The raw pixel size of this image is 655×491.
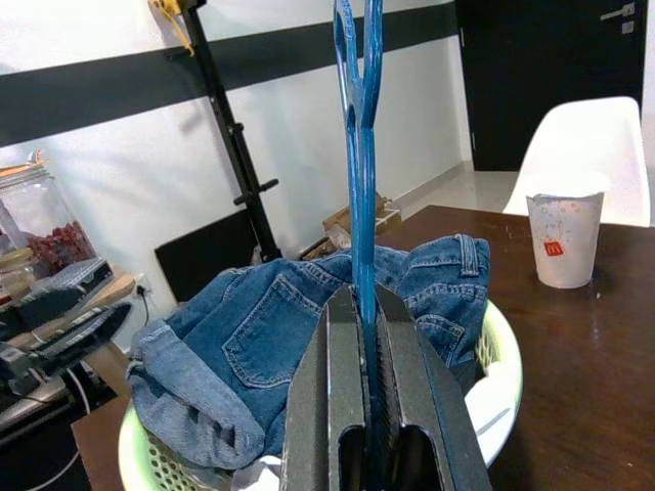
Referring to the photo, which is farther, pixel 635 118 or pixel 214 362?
pixel 635 118

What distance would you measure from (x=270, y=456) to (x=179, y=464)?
0.227ft

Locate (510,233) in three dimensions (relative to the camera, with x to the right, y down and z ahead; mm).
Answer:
(280, -9, 637)

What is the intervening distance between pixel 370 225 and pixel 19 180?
38.50 inches

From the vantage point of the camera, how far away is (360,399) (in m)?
0.071

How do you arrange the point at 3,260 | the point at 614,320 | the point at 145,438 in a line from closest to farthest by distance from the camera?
the point at 145,438 < the point at 614,320 < the point at 3,260

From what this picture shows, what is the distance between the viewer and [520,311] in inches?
18.34

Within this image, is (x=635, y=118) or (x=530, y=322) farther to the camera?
(x=635, y=118)

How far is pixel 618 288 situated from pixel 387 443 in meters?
0.498

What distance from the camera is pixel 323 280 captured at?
0.391 meters

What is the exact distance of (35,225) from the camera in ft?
2.777

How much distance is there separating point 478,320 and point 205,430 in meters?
0.220

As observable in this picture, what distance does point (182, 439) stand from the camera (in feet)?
0.965

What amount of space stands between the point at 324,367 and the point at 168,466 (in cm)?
28.0

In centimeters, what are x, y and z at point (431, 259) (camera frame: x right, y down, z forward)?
(9.1, 1.7, 36.7)

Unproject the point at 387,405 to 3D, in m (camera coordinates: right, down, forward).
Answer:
(0.011, 0.030, 0.075)

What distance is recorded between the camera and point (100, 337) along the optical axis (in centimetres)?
32.0

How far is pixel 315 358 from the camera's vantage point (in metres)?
0.082

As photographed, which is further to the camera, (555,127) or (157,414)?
(555,127)

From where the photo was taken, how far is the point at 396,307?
0.094 meters

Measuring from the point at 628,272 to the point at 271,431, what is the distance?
44.0cm

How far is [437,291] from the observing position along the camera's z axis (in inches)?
13.20

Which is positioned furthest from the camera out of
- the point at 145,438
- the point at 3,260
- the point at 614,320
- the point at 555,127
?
the point at 555,127
